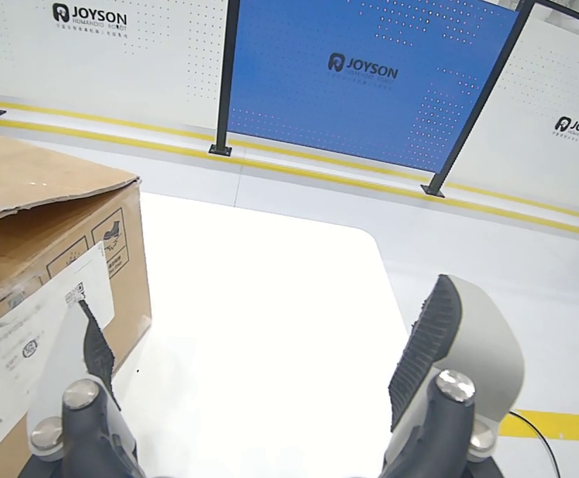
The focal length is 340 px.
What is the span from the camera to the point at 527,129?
2.310 m

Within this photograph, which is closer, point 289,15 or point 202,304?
point 202,304

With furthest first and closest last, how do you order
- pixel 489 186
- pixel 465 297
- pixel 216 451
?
pixel 489 186 > pixel 216 451 > pixel 465 297

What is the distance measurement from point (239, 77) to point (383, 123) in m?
0.935

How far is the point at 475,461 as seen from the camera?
7.8 cm

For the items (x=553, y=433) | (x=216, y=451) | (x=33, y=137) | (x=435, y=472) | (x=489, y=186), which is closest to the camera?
(x=435, y=472)

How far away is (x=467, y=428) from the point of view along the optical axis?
0.072 meters

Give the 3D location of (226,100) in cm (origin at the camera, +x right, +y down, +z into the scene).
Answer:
(-38.8, -81.5, 209.9)

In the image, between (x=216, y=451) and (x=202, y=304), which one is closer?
(x=216, y=451)

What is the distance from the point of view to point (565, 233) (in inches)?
95.08

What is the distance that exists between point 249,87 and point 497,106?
157.4 cm

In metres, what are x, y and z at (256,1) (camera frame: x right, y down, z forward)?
(-0.179, -1.231, 1.829)

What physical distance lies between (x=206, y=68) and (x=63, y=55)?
0.824 metres

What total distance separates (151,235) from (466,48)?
2.236 metres

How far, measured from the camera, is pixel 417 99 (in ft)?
7.060

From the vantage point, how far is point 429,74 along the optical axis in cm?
207.6

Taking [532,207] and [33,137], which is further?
[532,207]

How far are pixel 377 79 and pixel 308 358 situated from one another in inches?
81.99

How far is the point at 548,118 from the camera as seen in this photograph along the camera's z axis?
227.4cm

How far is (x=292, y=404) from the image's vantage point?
30.3cm

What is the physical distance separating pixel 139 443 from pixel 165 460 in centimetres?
2.6

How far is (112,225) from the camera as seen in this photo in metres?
0.210

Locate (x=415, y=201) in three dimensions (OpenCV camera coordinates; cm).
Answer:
(81.2, -21.6, 225.8)
